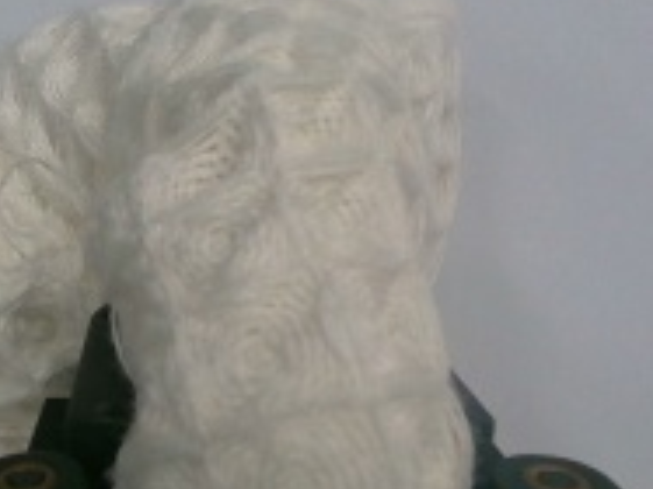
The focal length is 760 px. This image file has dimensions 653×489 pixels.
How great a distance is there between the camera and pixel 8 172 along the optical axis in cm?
10.2

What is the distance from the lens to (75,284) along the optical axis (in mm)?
94

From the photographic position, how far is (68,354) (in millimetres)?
91

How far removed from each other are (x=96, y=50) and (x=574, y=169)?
0.100 meters

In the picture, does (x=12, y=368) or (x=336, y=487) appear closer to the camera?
(x=336, y=487)

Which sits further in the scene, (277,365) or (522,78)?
(522,78)

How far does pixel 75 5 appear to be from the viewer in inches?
6.29

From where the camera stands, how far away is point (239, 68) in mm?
87

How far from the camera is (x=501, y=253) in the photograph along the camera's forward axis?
5.90 inches

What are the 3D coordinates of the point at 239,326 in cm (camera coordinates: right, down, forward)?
(-0.8, 0.8, 7.2)

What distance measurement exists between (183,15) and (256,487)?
0.196ft

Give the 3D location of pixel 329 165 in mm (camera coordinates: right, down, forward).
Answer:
(0, -8, 83)

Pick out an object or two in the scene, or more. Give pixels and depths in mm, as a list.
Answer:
- crumpled white cloth [260, 295]: 73 mm

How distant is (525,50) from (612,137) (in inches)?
1.04

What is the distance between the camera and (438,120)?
4.10 inches

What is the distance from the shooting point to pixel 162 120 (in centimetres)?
8.9

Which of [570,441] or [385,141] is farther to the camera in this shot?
[570,441]
